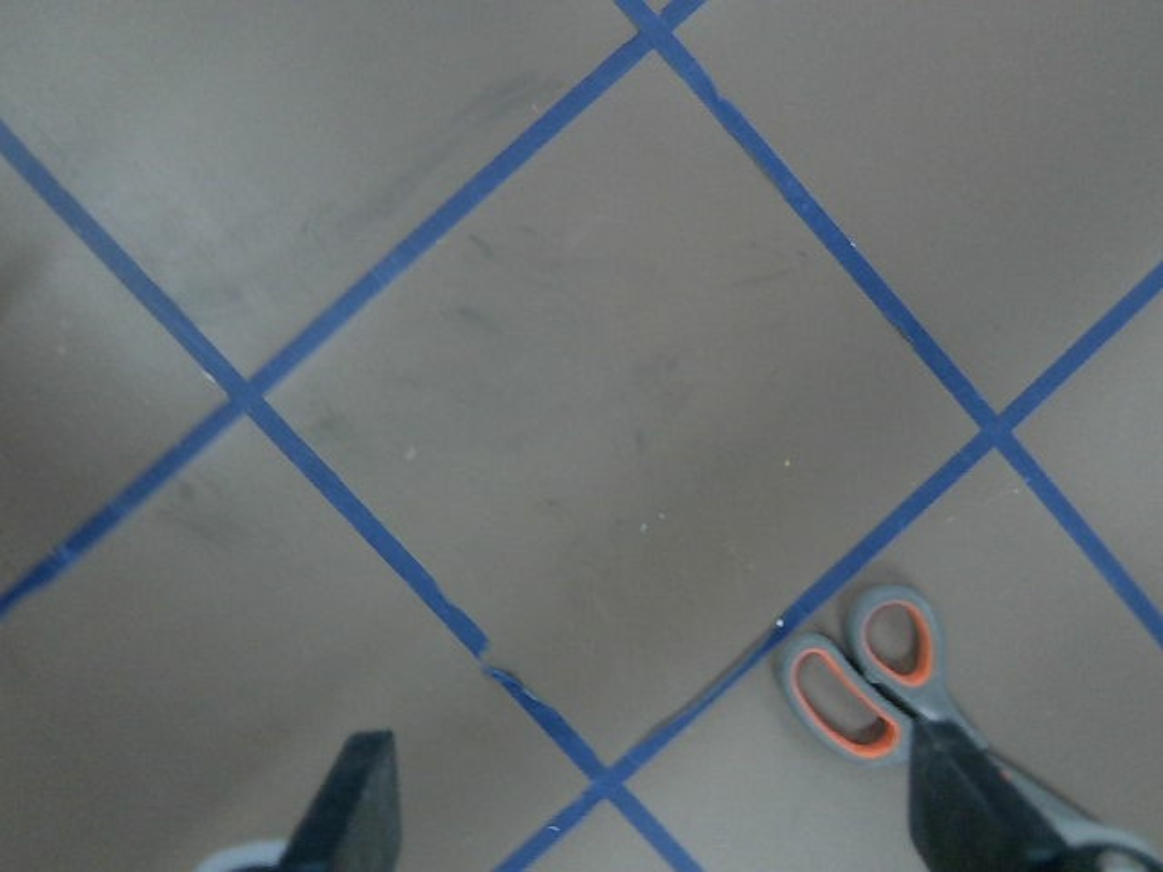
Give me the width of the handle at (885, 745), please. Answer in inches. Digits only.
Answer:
1.3
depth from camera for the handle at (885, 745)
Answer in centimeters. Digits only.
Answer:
38.5
